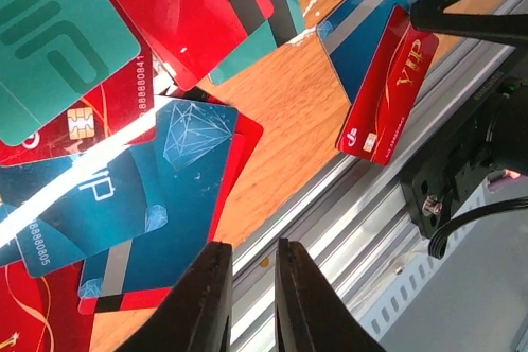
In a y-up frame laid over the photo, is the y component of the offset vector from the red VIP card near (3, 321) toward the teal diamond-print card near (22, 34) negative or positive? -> Positive.
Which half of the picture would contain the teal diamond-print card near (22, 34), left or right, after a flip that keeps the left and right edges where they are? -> Left.
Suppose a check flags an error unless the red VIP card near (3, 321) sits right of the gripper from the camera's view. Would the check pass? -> No.
